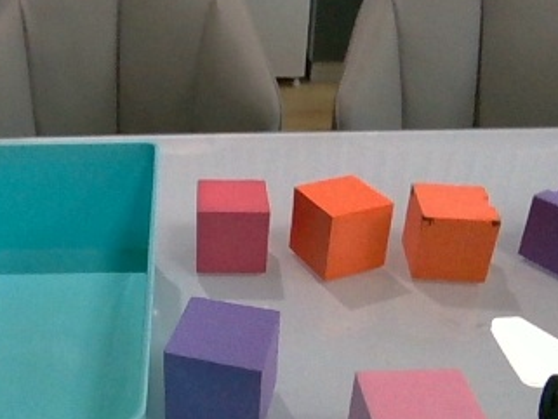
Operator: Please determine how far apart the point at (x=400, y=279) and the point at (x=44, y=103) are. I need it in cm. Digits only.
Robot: 65.4
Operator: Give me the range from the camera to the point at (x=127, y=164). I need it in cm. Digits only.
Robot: 56.2
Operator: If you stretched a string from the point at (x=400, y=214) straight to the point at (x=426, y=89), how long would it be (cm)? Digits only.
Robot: 42.6
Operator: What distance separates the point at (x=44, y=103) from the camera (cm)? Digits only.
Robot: 101.5
